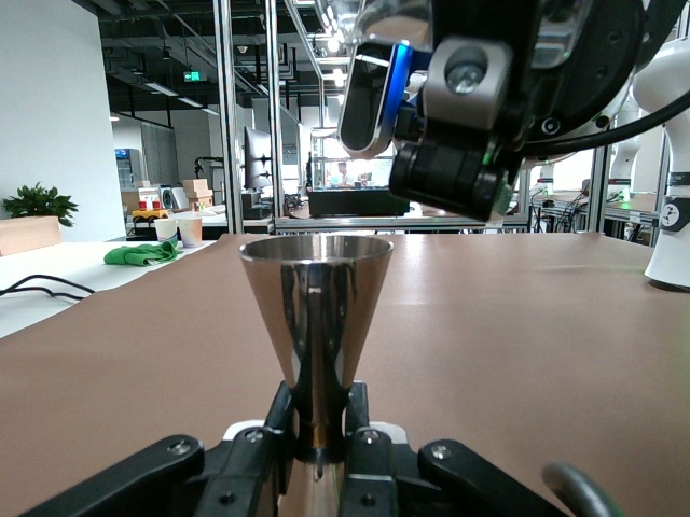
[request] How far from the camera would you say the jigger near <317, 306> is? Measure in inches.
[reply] Estimated at 4.5 in.
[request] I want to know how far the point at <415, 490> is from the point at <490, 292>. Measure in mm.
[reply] That's roughly 613 mm.
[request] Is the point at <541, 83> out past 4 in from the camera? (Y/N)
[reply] Y
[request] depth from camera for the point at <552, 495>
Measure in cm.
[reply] Looks like 24.8 cm.
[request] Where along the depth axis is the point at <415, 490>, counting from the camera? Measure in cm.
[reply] Approximately 10.7 cm.
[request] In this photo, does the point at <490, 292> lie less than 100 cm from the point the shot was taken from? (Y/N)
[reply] Y
